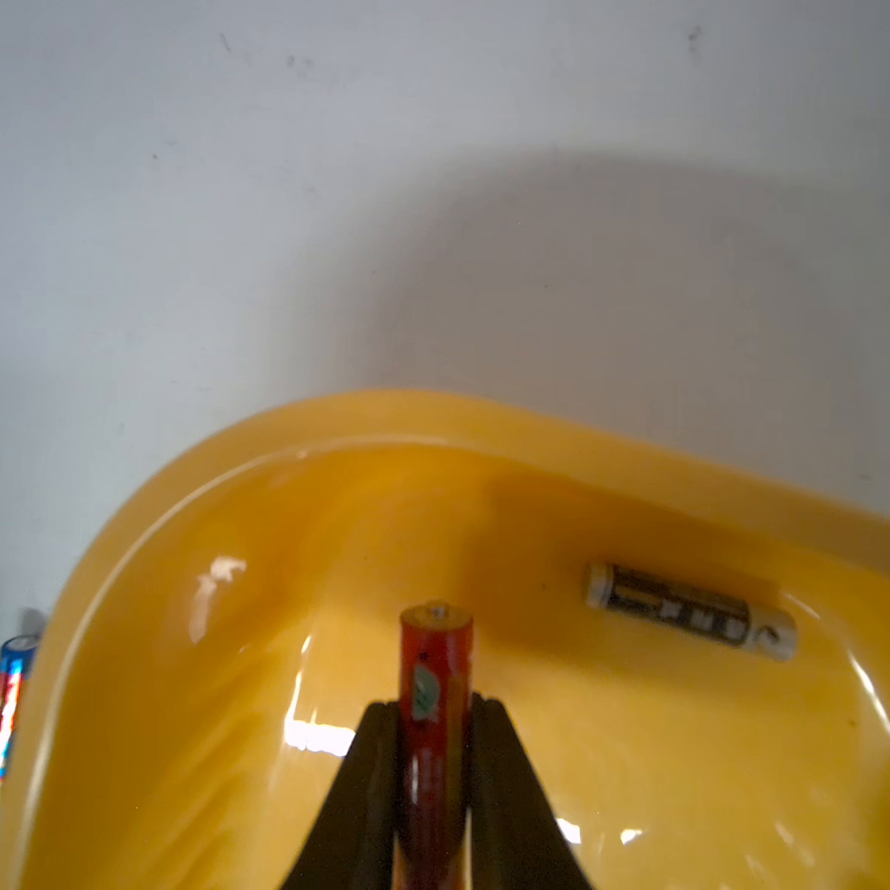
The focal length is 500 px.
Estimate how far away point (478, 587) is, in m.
0.115
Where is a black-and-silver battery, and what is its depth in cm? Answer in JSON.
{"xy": [690, 607], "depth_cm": 10.4}
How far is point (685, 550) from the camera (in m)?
0.109
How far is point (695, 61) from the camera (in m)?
0.107
